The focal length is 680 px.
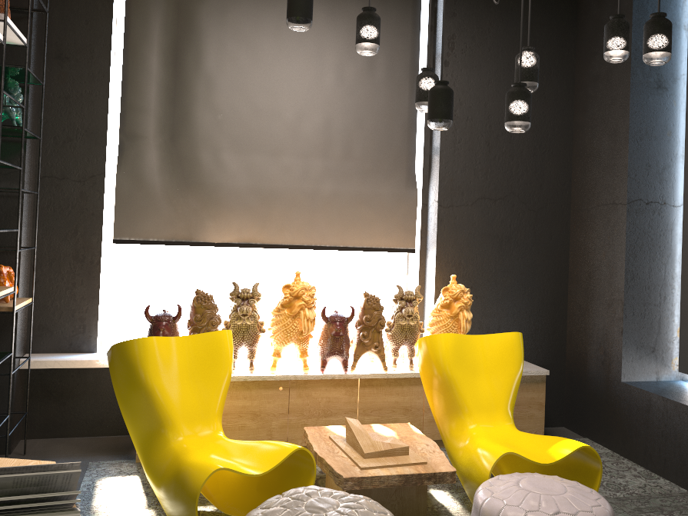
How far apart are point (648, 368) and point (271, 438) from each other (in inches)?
102

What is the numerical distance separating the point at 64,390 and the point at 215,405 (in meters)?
1.60

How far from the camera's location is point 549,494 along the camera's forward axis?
288 cm

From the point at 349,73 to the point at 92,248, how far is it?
2.20 metres

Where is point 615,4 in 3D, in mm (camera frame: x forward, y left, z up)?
(4709, -1941, 1812)

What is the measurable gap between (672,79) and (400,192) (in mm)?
2067

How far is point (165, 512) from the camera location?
3.27 metres

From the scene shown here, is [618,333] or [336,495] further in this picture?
[618,333]

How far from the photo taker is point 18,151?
422 cm

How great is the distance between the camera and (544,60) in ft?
16.8

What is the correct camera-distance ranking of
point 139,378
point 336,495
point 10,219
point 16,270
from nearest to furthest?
point 336,495, point 139,378, point 16,270, point 10,219

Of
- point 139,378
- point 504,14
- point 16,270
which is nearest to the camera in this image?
point 139,378

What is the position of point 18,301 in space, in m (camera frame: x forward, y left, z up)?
(4.04, 1.89, -0.25)

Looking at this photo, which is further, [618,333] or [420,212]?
[420,212]

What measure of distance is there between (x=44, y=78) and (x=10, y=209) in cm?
83

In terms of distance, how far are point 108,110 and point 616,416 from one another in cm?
404

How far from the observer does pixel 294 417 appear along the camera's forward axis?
4398 millimetres

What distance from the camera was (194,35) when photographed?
4.70 metres

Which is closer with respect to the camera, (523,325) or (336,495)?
(336,495)

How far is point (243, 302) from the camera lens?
167 inches

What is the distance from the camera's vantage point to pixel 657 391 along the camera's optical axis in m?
4.38

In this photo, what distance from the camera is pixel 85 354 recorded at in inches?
181

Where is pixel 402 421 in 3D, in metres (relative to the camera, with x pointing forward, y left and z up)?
(4.57, -0.39, -1.08)
